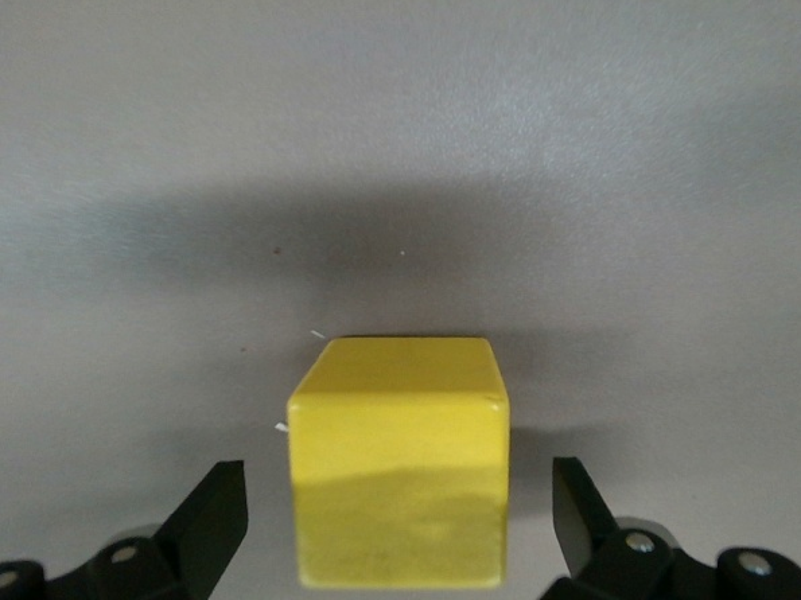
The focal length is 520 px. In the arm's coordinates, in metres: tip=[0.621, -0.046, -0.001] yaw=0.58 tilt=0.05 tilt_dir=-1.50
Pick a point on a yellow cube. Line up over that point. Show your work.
Yellow cube: pixel (401, 459)
Where the gripper would land: (399, 468)
Offset right in the picture ≈ 0.004 m
Offset up in the picture ≈ 0.025 m
Picture right, in the arm's axes = (cos(yaw), sin(yaw)) = (cos(0.58), sin(0.58)) = (0.836, 0.548)
Picture up, in the arm's axes = (-sin(yaw), cos(yaw)) = (-0.548, 0.836)
Move = offset right × picture right + offset up × picture up = 0.004 × (0.836, 0.548) + 0.025 × (-0.548, 0.836) = (-0.010, 0.023) m
Goal = tip + move = (0.621, -0.046) + (-0.010, 0.023) = (0.611, -0.023) m
Distance to move = √((-0.010)² + 0.023²) = 0.025 m
Lined up before the move (within 0.02 m)? 0.025 ≥ 0.02, so no
